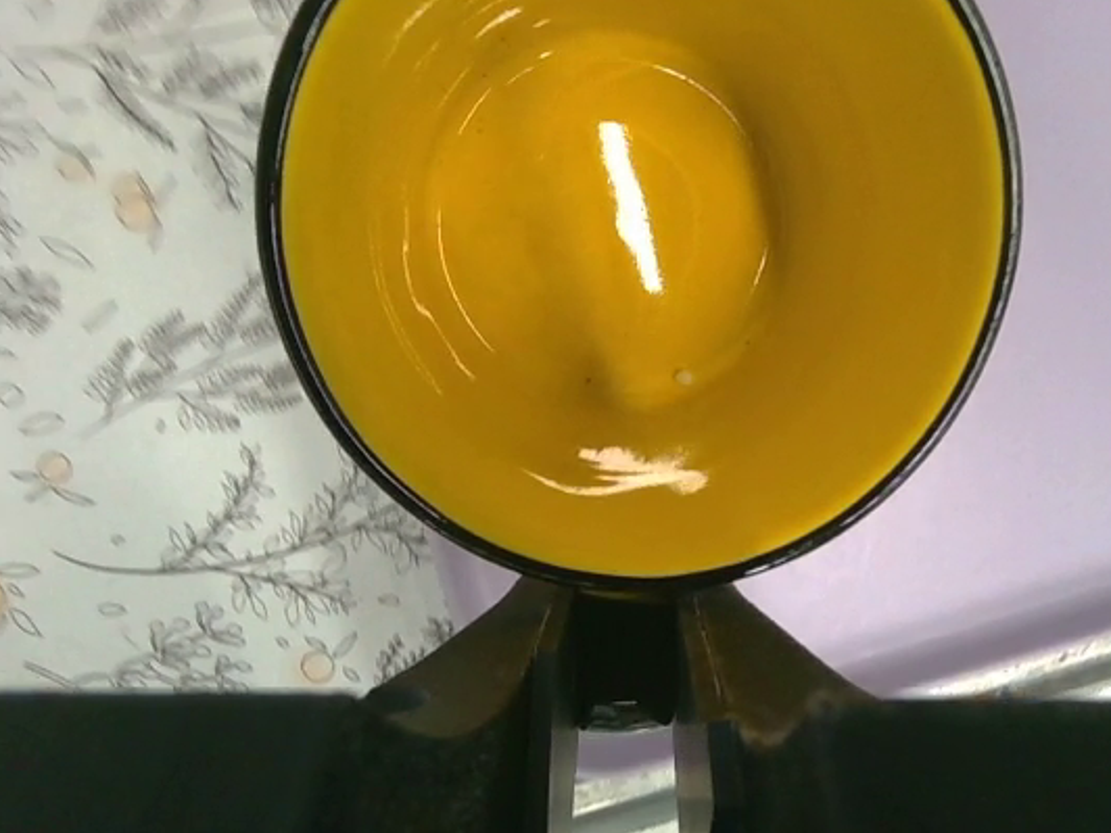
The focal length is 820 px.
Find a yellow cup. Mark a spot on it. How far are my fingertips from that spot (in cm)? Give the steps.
Where the fingertips would meet: pixel (626, 549), depth ≈ 14.9 cm
Yellow cup: pixel (637, 222), depth ≈ 12.0 cm
Ahead = object depth - fingertip depth = 12.0 - 14.9 = -2.9 cm
Right of the fingertips ≈ 0.2 cm
Down from the fingertips ≈ -5.2 cm
Total distance = √(ahead² + right² + down²) = √((-2.9)² + 0.2² + (-5.2)²) = 6.0 cm
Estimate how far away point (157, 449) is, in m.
0.22
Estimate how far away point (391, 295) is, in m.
0.11
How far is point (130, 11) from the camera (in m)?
0.21
